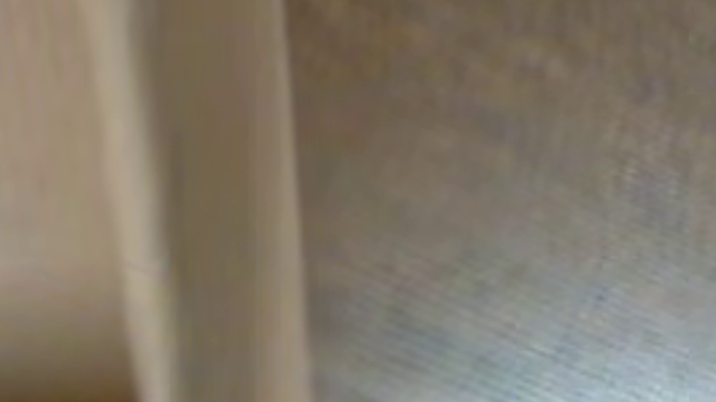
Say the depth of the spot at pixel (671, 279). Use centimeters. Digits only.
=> 16.6
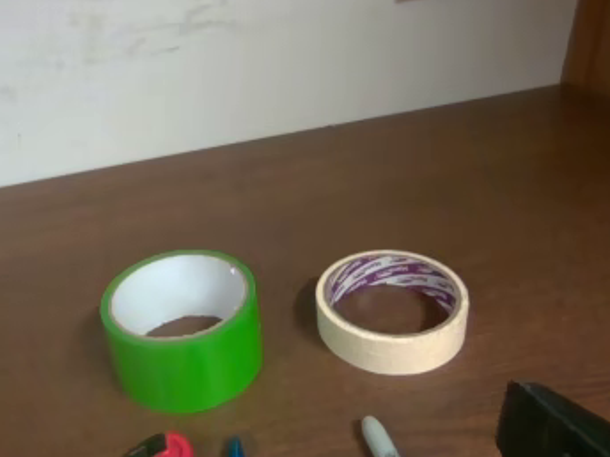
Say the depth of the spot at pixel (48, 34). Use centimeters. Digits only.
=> 51.7
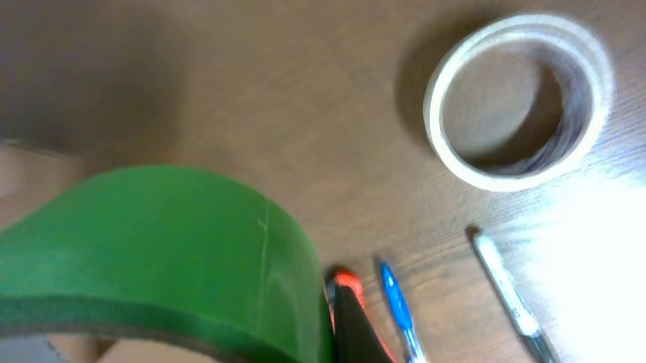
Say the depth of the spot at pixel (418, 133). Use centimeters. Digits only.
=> 21.7
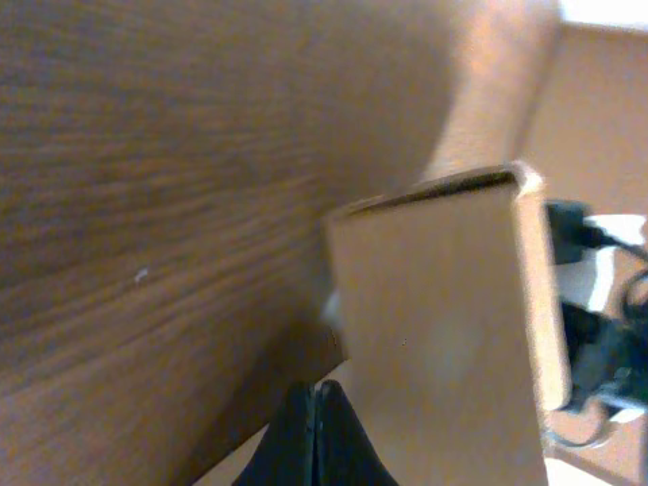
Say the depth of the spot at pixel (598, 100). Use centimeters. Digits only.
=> 67.6
